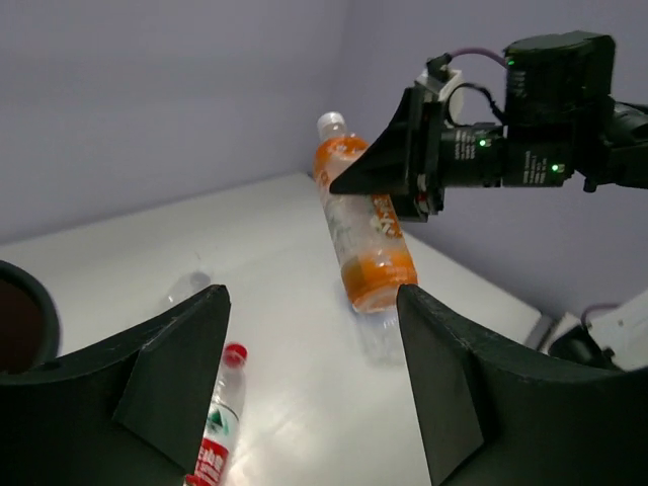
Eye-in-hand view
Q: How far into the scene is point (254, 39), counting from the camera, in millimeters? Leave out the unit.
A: 794
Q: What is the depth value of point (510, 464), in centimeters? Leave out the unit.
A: 6.5
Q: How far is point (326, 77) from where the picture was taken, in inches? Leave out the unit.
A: 39.4
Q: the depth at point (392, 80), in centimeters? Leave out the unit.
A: 90.6
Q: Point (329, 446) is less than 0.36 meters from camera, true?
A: no
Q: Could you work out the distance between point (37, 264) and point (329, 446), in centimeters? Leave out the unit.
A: 52.3
